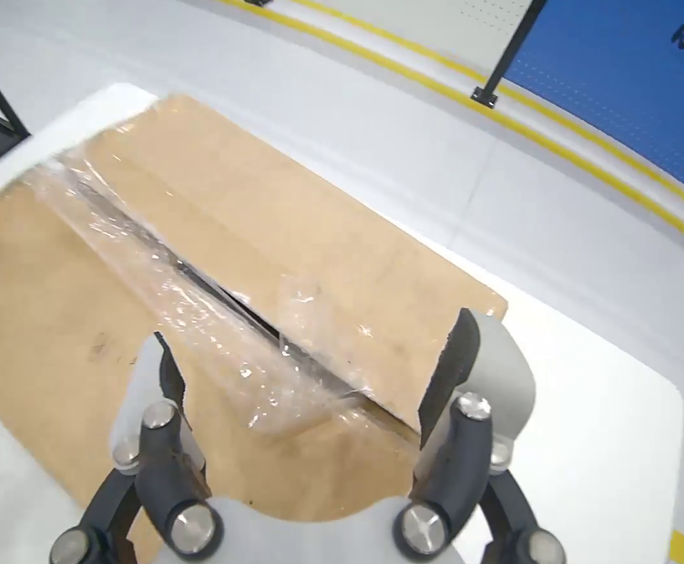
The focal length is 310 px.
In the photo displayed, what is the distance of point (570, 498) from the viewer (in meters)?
0.320

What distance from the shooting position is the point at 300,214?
0.226 meters

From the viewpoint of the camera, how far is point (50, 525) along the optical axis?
223 mm

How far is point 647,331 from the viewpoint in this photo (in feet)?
4.064

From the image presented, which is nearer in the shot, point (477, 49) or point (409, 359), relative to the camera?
point (409, 359)

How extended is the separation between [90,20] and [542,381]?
265.7cm

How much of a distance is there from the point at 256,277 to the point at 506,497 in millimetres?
166

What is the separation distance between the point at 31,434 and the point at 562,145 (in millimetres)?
2250

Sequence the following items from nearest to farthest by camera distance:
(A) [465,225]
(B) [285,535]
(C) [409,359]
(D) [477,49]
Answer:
(B) [285,535] < (C) [409,359] < (A) [465,225] < (D) [477,49]

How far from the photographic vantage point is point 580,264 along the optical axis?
135.5 centimetres

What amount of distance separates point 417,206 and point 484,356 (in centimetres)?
131.9

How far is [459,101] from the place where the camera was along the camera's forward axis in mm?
1769

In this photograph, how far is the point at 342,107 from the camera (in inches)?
61.89

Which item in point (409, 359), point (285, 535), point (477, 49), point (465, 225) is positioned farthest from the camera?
point (477, 49)

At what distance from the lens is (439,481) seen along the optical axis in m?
0.064

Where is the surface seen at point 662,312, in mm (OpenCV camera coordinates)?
(1392, 128, 1321)

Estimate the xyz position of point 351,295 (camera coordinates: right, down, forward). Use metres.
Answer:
(0.005, 0.013, 0.202)

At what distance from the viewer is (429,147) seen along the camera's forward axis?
5.045ft

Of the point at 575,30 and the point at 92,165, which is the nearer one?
the point at 92,165

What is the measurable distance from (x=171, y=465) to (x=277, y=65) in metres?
1.993

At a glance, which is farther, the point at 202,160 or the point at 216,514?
the point at 202,160

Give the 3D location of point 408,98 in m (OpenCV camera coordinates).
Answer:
(0.348, -0.953, 1.702)

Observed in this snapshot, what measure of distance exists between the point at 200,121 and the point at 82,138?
0.334 meters
